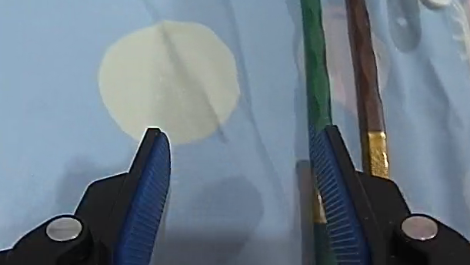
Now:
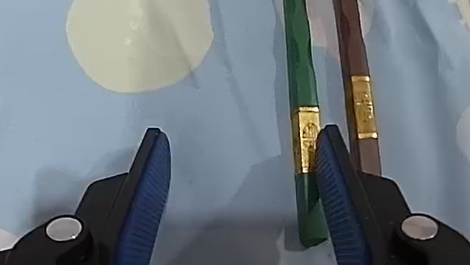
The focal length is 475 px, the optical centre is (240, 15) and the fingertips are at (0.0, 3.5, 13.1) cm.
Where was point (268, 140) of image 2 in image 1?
[289, 190]
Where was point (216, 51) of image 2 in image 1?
[242, 106]
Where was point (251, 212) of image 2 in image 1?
[269, 255]
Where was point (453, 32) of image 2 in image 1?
[463, 88]
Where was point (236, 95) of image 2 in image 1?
[260, 148]
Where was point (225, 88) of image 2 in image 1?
[249, 141]
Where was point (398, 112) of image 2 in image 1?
[411, 166]
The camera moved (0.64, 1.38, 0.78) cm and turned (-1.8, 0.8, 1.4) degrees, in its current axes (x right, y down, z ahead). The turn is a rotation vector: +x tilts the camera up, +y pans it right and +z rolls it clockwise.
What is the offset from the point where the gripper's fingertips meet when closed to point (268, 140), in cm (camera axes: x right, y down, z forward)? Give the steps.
In image 1: (289, 190)
Lens distortion: too large to triangulate
Depth ≈ 13.4 cm
Right of the camera = (x − centre x) × depth / focal length = (268 − 240) × 13.4 / 475 = 0.8 cm
Down from the camera = (y − centre y) × depth / focal length = (140 − 15) × 13.4 / 475 = 3.5 cm
Offset = (right, down, depth) − fingertips = (0.8, 3.5, 13.4) − (0.0, 3.5, 13.1) = (0.8, 0.0, 0.3) cm
Is that point where the fingertips would close? yes
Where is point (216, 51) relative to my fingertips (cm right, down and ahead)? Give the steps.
In image 1: (242, 106)
Lens distortion: small
With the camera's turn undone = (242, 106) rotated by (1.8, -0.8, -1.4) degrees = (237, 91)
Parallax in y = 91 − 51 = 40 px
Pixels from centre = 91 − 15 = 76 px
Depth = (focal length × move down − pixels from centre × move ahead) / parallax = (475 × 1.38 − 76 × 0.78) / 40 = (655.5 − 59.28) / 40 = 596.22 / 40 = 14.9 cm
Right of the camera = (x − centre x) × depth / focal length = (216 − 240) × 14.9 / 475 = -0.8 cm
Down from the camera = (y − centre y) × depth / focal length = (51 − 15) × 14.9 / 475 = 1.1 cm
Offset = (right, down, depth) − fingertips = (-0.8, 1.1, 14.9) − (0.0, 3.5, 13.1) = (-0.8, -2.4, 1.8) cm
Is that point where the fingertips would close? no
